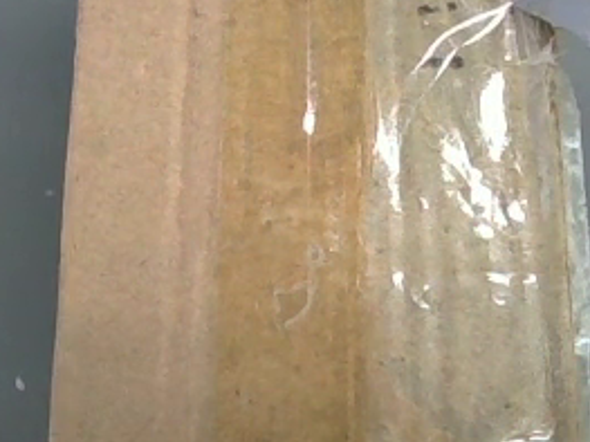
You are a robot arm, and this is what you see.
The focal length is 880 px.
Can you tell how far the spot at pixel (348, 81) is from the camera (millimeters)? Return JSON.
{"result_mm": 109}
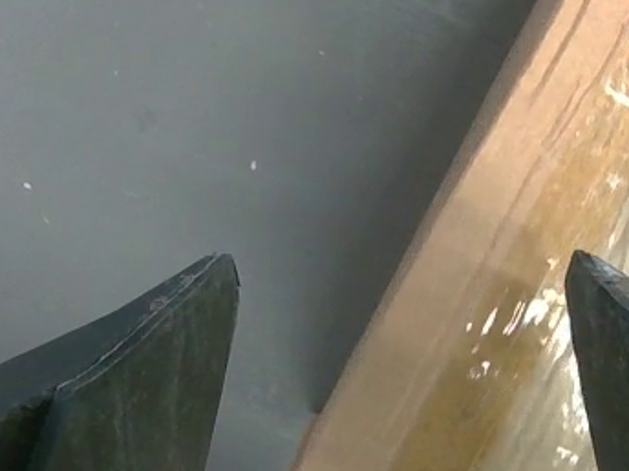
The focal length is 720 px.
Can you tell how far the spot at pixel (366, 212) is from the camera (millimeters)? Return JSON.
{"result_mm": 347}
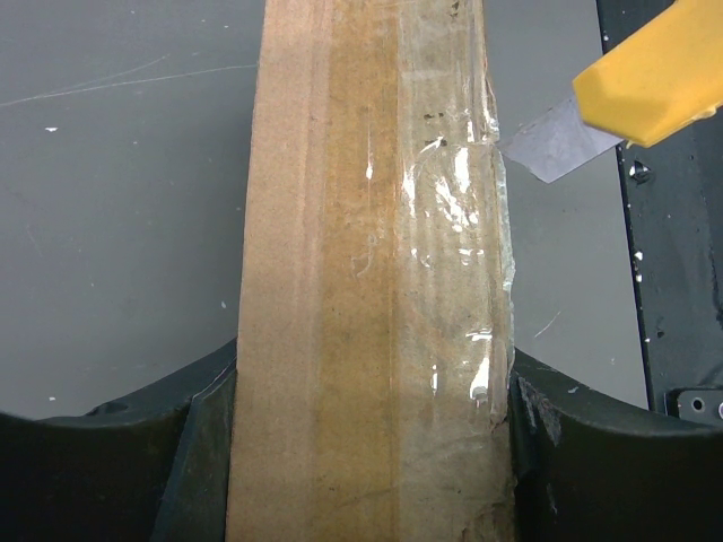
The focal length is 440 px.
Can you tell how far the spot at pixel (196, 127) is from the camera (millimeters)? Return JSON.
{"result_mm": 294}
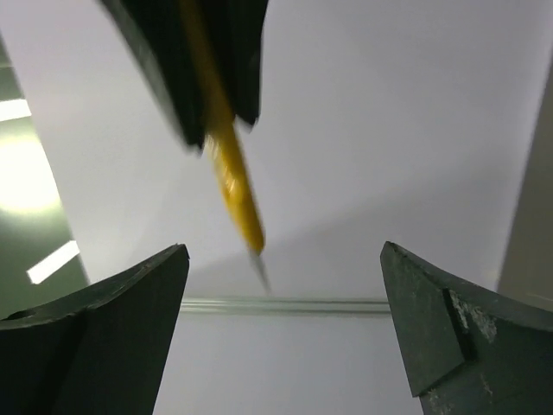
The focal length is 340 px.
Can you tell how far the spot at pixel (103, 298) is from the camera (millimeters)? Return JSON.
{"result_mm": 85}
